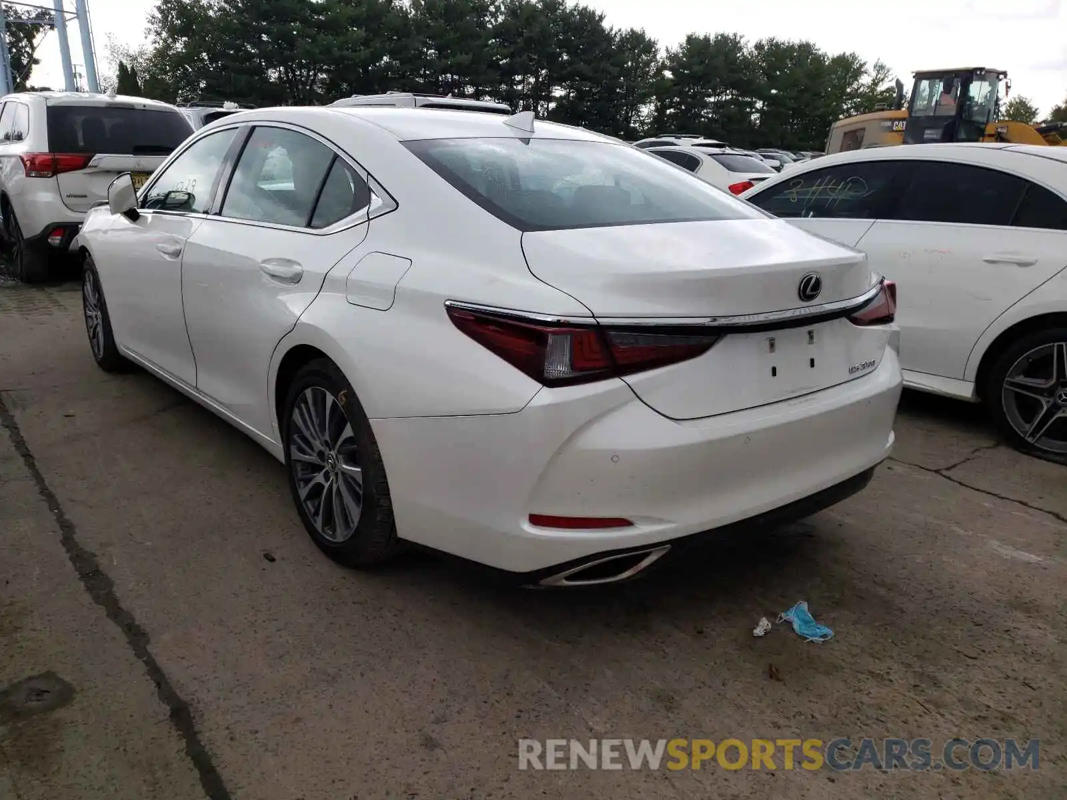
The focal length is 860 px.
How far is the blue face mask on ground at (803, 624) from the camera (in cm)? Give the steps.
Opposite edges: (789, 607), (821, 642)
True size ≈ 15.0 cm
Apparent size = √((821 − 789)² + (642 − 607)²) = 47 px
Distance from the camera = focal length × true size ÷ apparent size = 860 × 15.0 ÷ 47 = 274.5 cm
